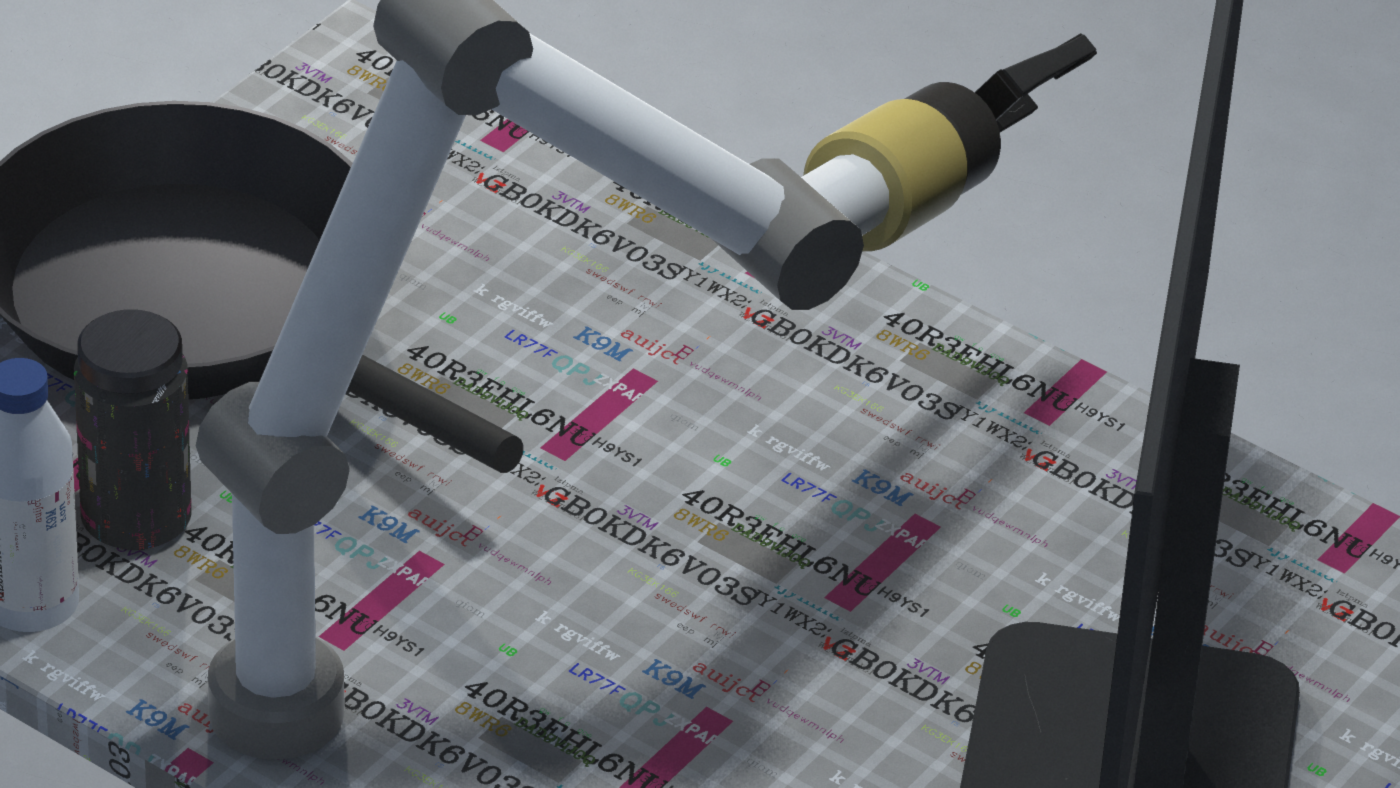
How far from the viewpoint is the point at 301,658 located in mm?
2945

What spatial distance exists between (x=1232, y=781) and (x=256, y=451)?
549 mm

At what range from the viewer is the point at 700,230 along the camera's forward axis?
2.840 meters

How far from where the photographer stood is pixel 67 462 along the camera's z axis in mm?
2978

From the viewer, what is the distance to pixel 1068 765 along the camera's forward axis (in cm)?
297.5

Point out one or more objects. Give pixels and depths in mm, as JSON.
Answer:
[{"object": "pan", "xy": [189, 247], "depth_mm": 3277}, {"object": "jar", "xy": [132, 430], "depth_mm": 3022}]

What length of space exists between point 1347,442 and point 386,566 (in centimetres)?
127.8

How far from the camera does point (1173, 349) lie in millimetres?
2505

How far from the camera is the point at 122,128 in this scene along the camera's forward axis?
330.8cm

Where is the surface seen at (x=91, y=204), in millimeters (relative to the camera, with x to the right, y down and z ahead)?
(-357, -111, 3303)

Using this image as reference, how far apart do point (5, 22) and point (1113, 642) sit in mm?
1705

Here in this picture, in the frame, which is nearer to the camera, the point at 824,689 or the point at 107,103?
the point at 824,689

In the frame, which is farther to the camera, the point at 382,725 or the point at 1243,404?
the point at 1243,404

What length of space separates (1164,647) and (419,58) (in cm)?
48.8

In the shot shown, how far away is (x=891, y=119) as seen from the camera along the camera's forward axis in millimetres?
2927

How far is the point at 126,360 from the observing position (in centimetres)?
300.8

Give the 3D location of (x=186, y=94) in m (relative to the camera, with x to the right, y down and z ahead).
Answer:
(-0.405, -0.236, 4.441)

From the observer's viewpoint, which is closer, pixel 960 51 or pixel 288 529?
pixel 288 529
